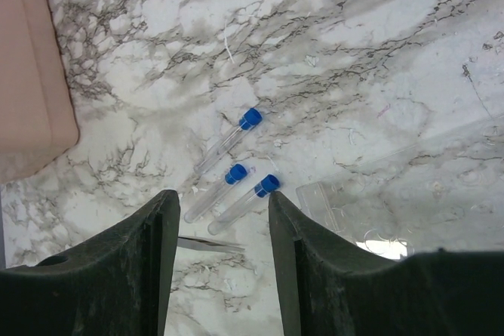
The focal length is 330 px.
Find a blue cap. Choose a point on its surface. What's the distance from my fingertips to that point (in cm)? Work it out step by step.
Where the fingertips would meet: at (222, 198), depth: about 14.9 cm
Blue cap: at (251, 118), depth: about 26.9 cm
Ahead = object depth - fingertip depth = 26.9 - 14.9 = 12.0 cm
Right of the fingertips: about 1.9 cm
Down from the fingertips: about -5.0 cm
Straight-line distance = sqrt(ahead^2 + right^2 + down^2) = sqrt(12.0^2 + 1.9^2 + (-5.0)^2) = 13.1 cm
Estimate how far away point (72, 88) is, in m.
0.44
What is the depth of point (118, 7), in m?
0.38
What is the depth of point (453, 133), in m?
0.20
